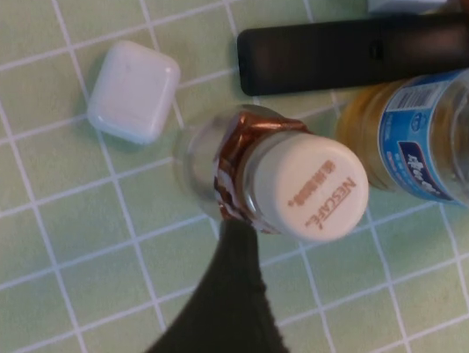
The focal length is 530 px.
Q1. Is the claim 'the bottle at pixel (411, 130) is not on the left side of the photo' correct?
A1. yes

Q2. If the bottle at pixel (411, 130) had to be moved to sit on the centre marker, should it go right or left?
A2. left

